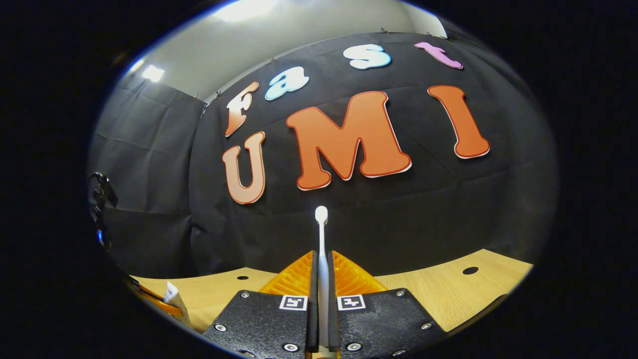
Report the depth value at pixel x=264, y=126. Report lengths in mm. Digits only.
600

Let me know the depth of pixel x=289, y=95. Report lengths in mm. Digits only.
551

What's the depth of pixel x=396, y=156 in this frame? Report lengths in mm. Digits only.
409

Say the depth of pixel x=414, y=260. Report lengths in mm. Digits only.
398

